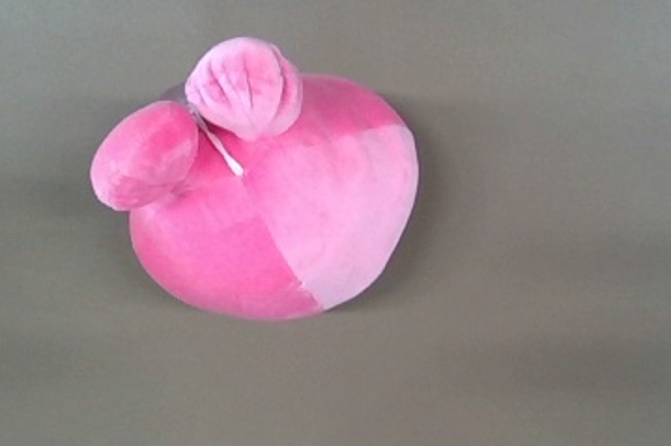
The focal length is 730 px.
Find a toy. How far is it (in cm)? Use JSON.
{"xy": [262, 189], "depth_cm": 37.8}
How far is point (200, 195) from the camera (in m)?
0.38
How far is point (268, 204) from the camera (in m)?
0.38
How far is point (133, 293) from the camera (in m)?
0.55
